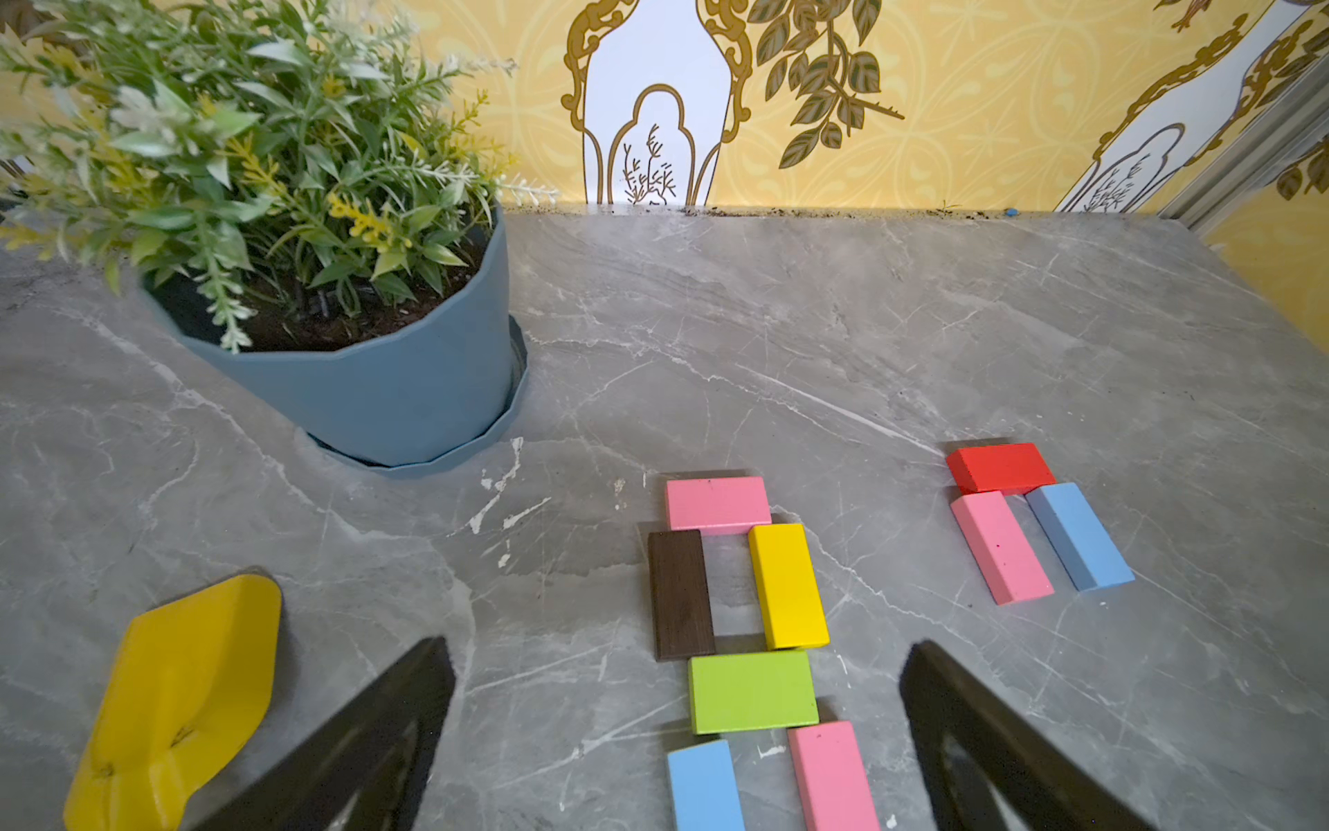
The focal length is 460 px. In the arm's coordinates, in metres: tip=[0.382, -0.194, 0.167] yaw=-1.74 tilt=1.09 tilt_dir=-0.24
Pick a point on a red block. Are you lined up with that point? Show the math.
Red block: at (1008, 469)
Going straight down, the gripper lands at: (626, 717)
Gap right in the image ~ 0.246 m
Gap up in the image ~ 0.131 m
Image right, in the arm's axes = (cos(yaw), sin(yaw)) = (cos(-1.74), sin(-1.74)) = (-0.168, -0.986)
Image up, in the arm's axes = (-sin(yaw), cos(yaw)) = (0.986, -0.168)
Move = gap right * image right + gap up * image up = 0.246 * (-0.168, -0.986) + 0.131 * (0.986, -0.168) = (0.088, -0.265) m
Goal = tip + move = (0.382, -0.194) + (0.088, -0.265) = (0.470, -0.459) m
Length of the move = sqrt(0.088**2 + (-0.265)**2) = 0.279 m
Lined up (within 0.02 m)? 0.279 >= 0.02, so no
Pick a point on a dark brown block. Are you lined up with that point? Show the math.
Dark brown block: at (680, 598)
Going straight down, the gripper lands at: (626, 717)
Gap right in the image ~ 0.025 m
Gap up in the image ~ 0.048 m
Image right, in the arm's axes = (cos(yaw), sin(yaw)) = (cos(-1.74), sin(-1.74)) = (-0.168, -0.986)
Image up, in the arm's axes = (-sin(yaw), cos(yaw)) = (0.986, -0.168)
Move = gap right * image right + gap up * image up = 0.025 * (-0.168, -0.986) + 0.048 * (0.986, -0.168) = (0.043, -0.033) m
Goal = tip + move = (0.382, -0.194) + (0.043, -0.033) = (0.425, -0.227) m
Length of the move = sqrt(0.043**2 + (-0.033)**2) = 0.054 m
Lined up (within 0.02 m)? 0.054 >= 0.02, so no
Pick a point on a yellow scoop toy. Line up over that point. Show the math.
Yellow scoop toy: at (187, 699)
Going straight down, the gripper lands at: (626, 717)
Gap right in the image ~ -0.180 m
Gap up in the image ~ 0.003 m
Image right, in the arm's axes = (cos(yaw), sin(yaw)) = (cos(-1.74), sin(-1.74)) = (-0.168, -0.986)
Image up, in the arm's axes = (-sin(yaw), cos(yaw)) = (0.986, -0.168)
Move = gap right * image right + gap up * image up = -0.180 * (-0.168, -0.986) + 0.003 * (0.986, -0.168) = (0.033, 0.177) m
Goal = tip + move = (0.382, -0.194) + (0.033, 0.177) = (0.415, -0.017) m
Length of the move = sqrt(0.033**2 + 0.177**2) = 0.180 m
Lined up before the move (within 0.02 m)? 0.180 >= 0.02, so no
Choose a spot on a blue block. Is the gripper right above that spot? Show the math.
Blue block: at (1091, 558)
Going straight down, the gripper lands at: (626, 717)
Gap right in the image ~ 0.273 m
Gap up in the image ~ 0.075 m
Image right, in the arm's axes = (cos(yaw), sin(yaw)) = (cos(-1.74), sin(-1.74)) = (-0.168, -0.986)
Image up, in the arm's axes = (-sin(yaw), cos(yaw)) = (0.986, -0.168)
Move = gap right * image right + gap up * image up = 0.273 * (-0.168, -0.986) + 0.075 * (0.986, -0.168) = (0.028, -0.282) m
Goal = tip + move = (0.382, -0.194) + (0.028, -0.282) = (0.410, -0.476) m
Length of the move = sqrt(0.028**2 + (-0.282)**2) = 0.283 m
Lined up (within 0.02 m)? 0.283 >= 0.02, so no
